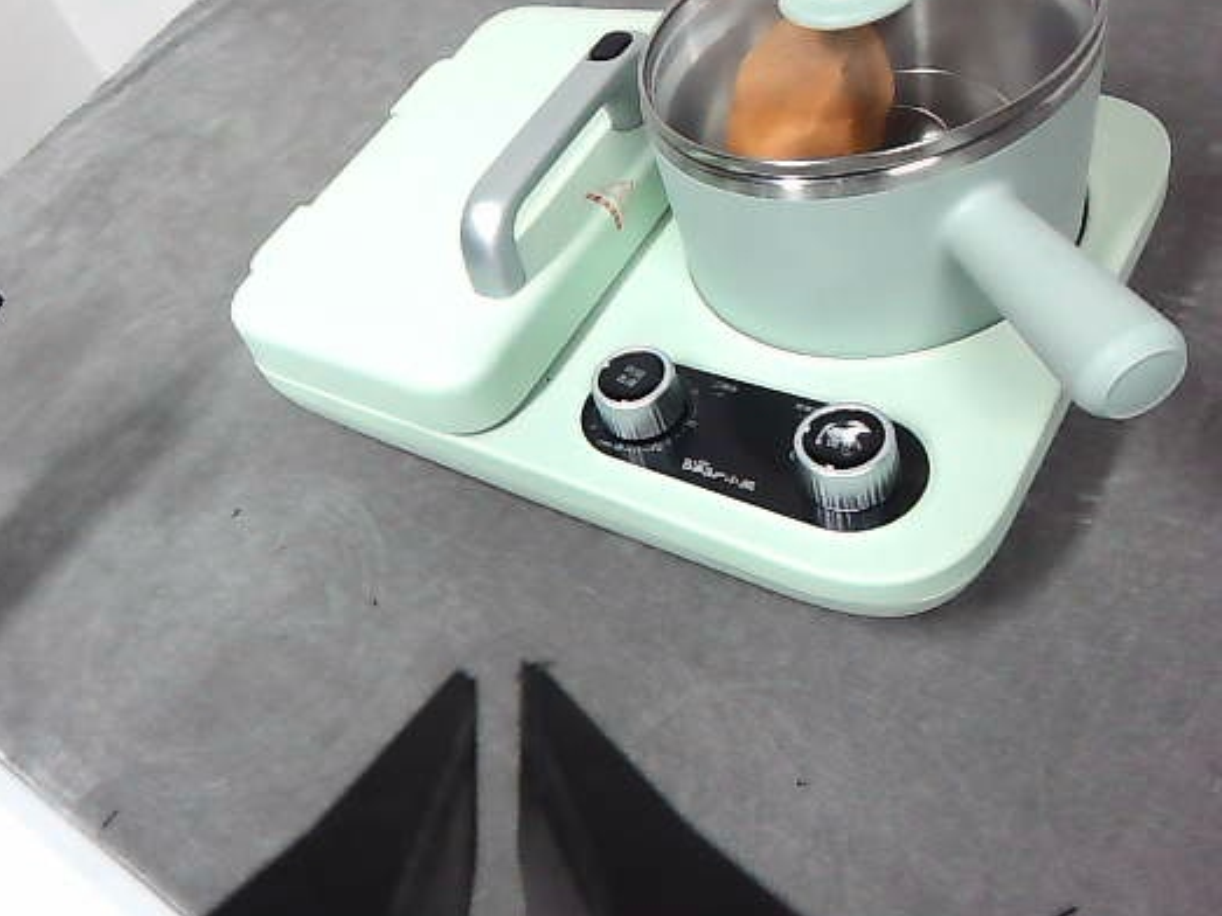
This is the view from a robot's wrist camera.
Using depth, how far is the long side handle at pixel (1064, 300) from the bare table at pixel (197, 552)? A rough figure will do. Write numbers in words.
Answer:
four hundred millimetres
Next: overall length of the long side handle. A rough figure will do. Write numbers in words.
Answer:
eighty-seven millimetres
Which is the more faraway one, the bare table or the potato?
Answer:
the bare table
Now find how far the potato at pixel (807, 92) is from the pot at pixel (872, 223). A rough figure will do. Write numbers in words.
Answer:
sixty-three millimetres
